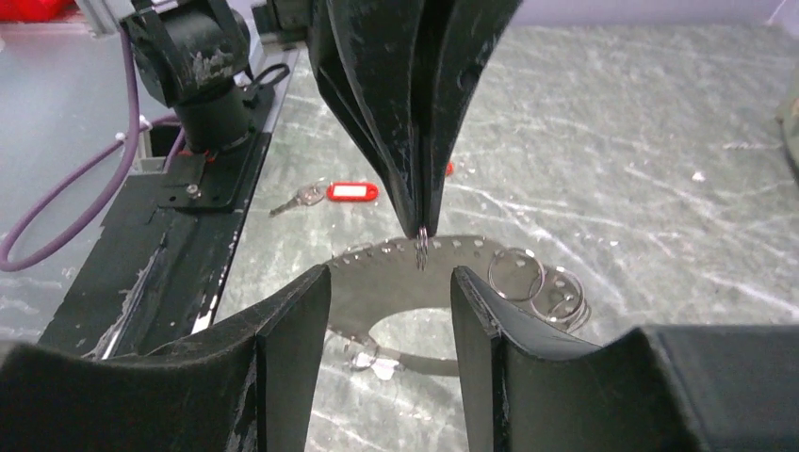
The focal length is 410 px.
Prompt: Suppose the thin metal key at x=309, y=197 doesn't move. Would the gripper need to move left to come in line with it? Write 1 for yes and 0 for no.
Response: 1

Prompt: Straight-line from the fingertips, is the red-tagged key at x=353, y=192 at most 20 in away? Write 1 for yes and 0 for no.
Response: 1

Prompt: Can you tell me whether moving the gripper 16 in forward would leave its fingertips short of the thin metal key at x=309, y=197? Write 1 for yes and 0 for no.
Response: 0

